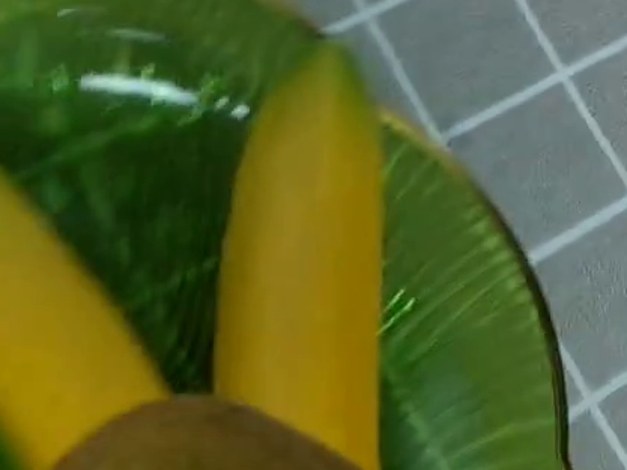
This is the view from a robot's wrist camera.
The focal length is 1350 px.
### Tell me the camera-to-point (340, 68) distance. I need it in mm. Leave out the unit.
294

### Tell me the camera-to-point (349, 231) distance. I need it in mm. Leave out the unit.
286

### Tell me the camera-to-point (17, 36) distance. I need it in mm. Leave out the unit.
283

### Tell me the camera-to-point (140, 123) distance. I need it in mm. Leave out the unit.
304

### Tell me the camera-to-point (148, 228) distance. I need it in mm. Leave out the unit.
311

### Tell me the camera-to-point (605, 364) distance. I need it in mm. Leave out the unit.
362

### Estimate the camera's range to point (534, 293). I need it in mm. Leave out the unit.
316

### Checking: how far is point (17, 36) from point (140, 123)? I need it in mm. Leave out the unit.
36

